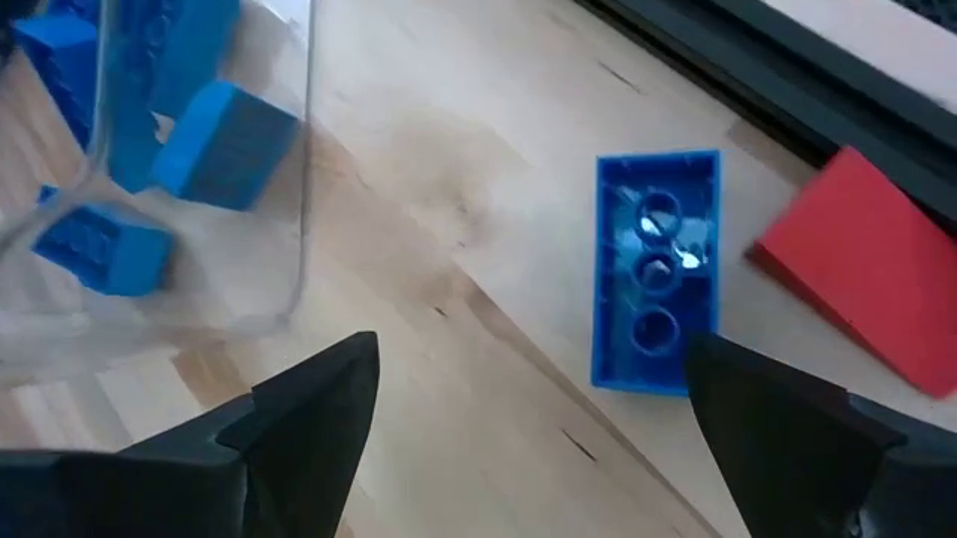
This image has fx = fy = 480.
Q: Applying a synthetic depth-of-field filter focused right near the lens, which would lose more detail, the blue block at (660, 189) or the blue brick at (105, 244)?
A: the blue brick
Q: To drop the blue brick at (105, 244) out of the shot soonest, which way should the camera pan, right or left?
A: right
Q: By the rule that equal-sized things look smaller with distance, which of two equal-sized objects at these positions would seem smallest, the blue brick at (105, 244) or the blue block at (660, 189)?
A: the blue brick
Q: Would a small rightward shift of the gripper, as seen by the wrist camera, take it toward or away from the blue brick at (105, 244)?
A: away from
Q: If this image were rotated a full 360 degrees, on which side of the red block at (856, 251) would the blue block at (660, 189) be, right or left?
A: left
